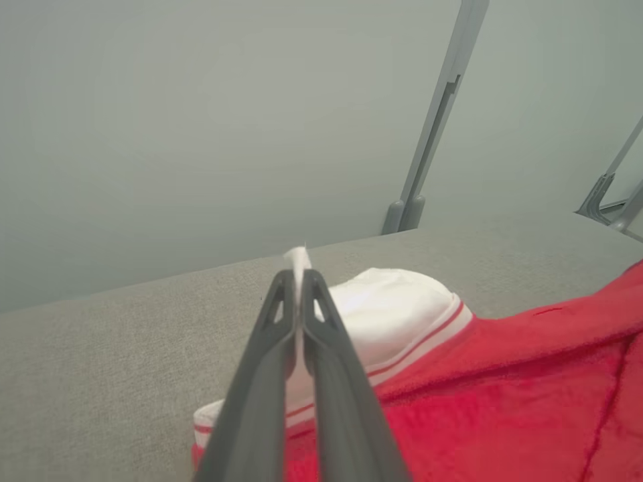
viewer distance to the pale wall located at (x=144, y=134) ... 43 centimetres
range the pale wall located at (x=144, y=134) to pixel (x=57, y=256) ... 22 centimetres
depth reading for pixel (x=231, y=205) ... 56 centimetres
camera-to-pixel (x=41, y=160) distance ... 38 centimetres
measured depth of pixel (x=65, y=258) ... 46 centimetres
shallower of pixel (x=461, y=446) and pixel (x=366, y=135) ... Pixel (x=461, y=446)
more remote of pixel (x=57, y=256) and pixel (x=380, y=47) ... Pixel (x=380, y=47)
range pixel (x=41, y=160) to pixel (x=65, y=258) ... 15 centimetres
